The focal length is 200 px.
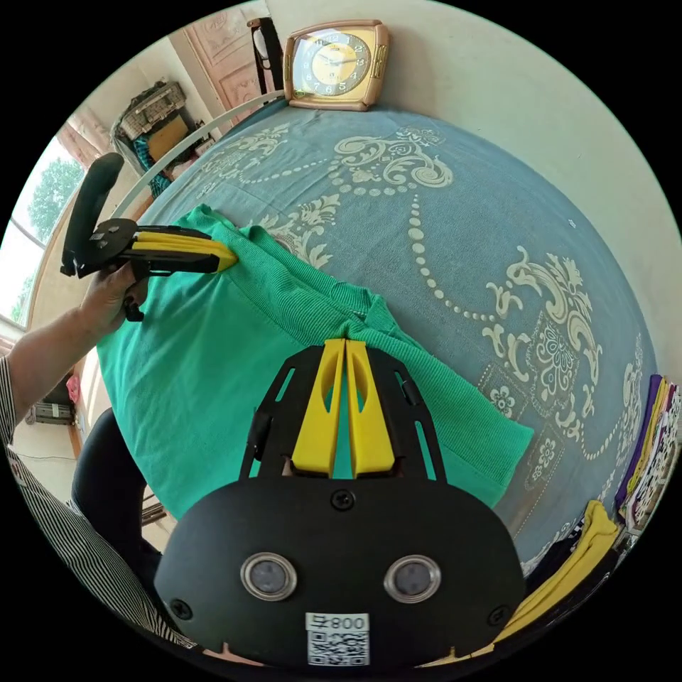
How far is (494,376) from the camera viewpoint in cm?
20.5

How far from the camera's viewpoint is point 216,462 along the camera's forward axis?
20.0cm

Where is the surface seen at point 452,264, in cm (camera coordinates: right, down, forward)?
(15.8, -11.5, 23.9)

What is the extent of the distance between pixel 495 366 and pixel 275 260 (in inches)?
12.53

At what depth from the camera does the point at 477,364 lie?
0.695 feet

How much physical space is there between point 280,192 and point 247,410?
1.269ft

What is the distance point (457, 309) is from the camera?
0.228 meters

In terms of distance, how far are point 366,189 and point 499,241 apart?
0.804 feet

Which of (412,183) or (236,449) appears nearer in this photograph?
(236,449)

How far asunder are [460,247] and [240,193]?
449 mm

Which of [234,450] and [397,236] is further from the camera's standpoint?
[397,236]

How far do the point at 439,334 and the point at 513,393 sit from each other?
13.2 cm

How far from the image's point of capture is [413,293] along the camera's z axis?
0.784 ft

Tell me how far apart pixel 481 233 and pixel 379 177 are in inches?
8.18

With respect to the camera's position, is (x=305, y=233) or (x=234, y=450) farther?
(x=305, y=233)

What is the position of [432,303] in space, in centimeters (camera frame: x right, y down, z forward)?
(11.6, -5.4, 23.3)

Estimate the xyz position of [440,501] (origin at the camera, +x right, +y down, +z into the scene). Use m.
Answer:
(0.029, 0.045, 0.043)

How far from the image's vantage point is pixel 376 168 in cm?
29.3

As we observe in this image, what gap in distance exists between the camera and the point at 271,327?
234mm

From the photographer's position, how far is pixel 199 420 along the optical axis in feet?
0.710

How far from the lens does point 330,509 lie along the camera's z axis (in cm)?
4.3
